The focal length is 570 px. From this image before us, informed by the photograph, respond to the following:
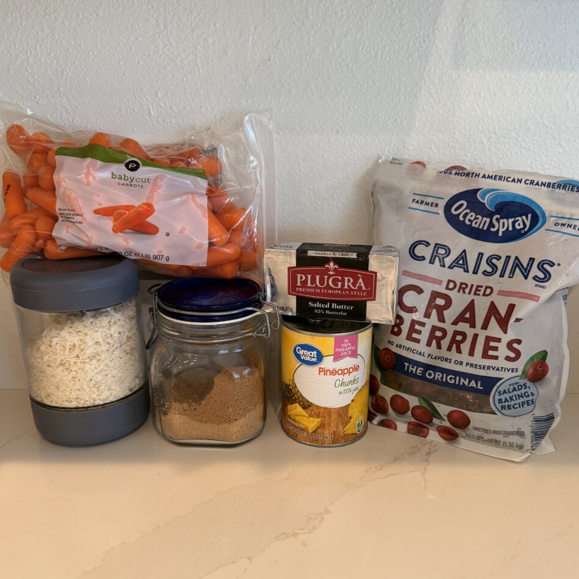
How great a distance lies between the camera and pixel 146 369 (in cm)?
81

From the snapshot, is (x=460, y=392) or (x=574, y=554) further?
(x=460, y=392)

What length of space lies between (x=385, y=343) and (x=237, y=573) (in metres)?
0.36

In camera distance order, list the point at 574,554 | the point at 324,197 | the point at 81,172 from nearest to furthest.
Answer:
the point at 574,554 < the point at 81,172 < the point at 324,197

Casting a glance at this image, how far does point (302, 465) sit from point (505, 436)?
273mm

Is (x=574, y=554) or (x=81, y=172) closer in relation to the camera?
(x=574, y=554)

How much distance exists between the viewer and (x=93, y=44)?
0.76m

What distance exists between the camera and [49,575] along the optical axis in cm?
57

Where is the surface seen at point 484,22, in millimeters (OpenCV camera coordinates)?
(258, -353, 754)

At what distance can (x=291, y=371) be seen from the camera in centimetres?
75

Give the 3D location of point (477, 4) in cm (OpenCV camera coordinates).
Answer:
(25, -37, 75)

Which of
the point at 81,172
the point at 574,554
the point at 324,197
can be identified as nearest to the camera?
the point at 574,554

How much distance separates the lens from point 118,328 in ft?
2.41

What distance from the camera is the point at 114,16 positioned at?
75cm

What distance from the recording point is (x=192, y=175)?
0.73 meters

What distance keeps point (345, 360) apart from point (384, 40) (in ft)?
1.41

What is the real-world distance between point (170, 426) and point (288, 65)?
51 centimetres

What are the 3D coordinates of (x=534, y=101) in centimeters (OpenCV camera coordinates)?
(34, -26, 79)

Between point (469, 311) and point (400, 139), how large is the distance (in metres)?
0.26

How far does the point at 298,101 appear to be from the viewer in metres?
0.79

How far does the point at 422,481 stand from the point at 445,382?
5.3 inches

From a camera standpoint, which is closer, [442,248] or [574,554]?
[574,554]

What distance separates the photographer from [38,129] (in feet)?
2.53
